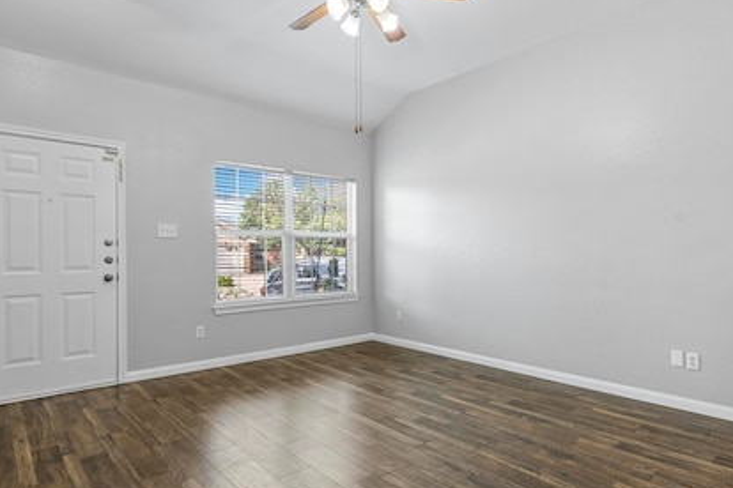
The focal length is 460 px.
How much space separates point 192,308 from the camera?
14.0 ft

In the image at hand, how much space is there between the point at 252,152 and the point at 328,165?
93 centimetres

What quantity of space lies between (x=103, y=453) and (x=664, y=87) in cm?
425

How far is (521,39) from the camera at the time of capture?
12.5ft

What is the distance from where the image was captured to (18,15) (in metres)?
3.19

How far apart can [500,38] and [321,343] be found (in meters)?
3.54

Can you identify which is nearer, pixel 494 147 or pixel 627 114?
pixel 627 114

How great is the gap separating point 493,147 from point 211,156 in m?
2.69

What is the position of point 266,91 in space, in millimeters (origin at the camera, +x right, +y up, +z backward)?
(-962, 1485, -4507)

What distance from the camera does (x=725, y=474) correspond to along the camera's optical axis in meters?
2.16

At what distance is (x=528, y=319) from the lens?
397cm

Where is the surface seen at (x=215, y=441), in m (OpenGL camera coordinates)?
(-0.88, -1.16, -2.68)

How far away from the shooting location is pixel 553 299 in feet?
12.4

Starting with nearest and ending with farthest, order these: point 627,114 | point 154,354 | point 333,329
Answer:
point 627,114 → point 154,354 → point 333,329

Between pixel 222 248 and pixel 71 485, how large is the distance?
260 centimetres

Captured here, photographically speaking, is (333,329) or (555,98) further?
(333,329)

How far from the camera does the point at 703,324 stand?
2.97 meters

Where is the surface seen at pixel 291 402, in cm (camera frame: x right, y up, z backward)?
(-55, -117, -335)

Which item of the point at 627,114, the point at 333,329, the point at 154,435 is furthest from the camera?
the point at 333,329

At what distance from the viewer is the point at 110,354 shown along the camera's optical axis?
12.6 feet

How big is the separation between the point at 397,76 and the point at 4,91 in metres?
3.24

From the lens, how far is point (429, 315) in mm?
4893
